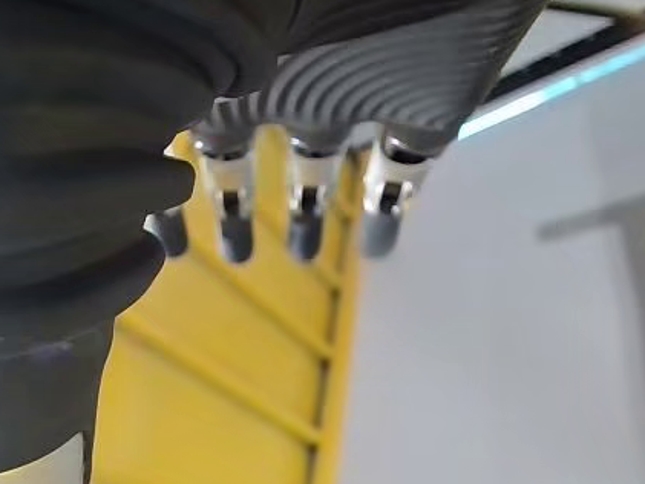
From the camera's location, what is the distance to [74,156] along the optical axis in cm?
5.5

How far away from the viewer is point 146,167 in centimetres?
6.6

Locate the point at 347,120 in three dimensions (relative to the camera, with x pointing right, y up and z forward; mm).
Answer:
(5, 27, 111)

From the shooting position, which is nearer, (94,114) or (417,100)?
(94,114)

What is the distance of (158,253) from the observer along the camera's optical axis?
3.04 inches

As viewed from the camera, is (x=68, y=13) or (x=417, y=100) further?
(x=417, y=100)

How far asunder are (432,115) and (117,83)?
7.4cm

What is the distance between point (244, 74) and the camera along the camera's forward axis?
0.236 feet

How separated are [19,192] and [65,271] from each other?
0.016m

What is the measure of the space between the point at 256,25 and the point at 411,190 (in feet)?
0.391

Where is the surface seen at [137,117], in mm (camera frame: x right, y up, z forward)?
(-24, 16, 60)

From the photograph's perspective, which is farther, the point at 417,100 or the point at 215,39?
the point at 417,100

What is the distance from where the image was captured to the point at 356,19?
0.254 feet

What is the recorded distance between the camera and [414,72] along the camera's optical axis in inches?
3.79

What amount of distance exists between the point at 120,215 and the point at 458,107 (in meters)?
0.076

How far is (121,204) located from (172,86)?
0.017 m

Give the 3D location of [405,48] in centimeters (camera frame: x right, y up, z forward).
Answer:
(1.4, 3.3, 8.9)

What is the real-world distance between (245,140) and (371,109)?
0.047 meters

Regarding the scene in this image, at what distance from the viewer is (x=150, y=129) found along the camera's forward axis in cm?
6.3

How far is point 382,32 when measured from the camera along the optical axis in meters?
0.086

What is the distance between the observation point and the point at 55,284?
0.061 metres
